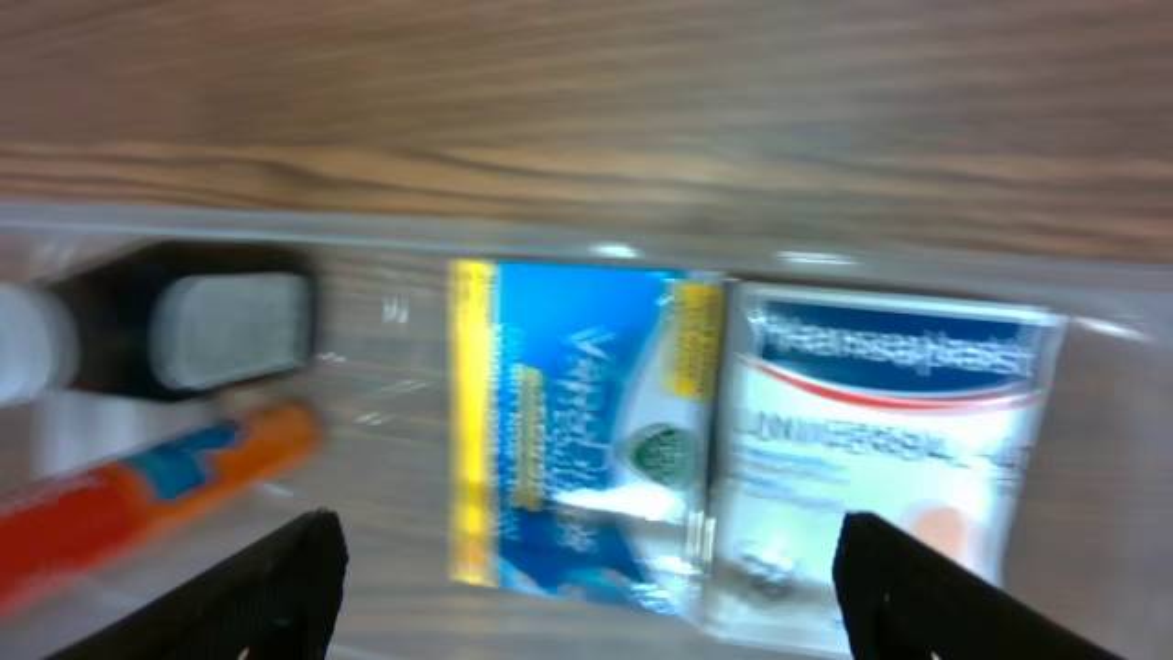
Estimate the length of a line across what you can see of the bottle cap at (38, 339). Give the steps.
Physical size ≈ 2.5 cm
Endpoints: (38, 290), (38, 395)
Size in pixels = 395 - 290 = 105 px
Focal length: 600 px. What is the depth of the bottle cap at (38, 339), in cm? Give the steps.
Depth = focal length * physical size / size in pixels = 600 * 2.5 / 105 = 14.3 cm
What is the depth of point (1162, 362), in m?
0.183
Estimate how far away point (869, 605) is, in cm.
8.3
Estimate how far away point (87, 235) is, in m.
0.256
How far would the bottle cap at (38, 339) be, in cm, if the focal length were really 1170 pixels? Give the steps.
Depth = focal length * physical size / size in pixels = 1170 * 2.5 / 105 = 27.9 cm
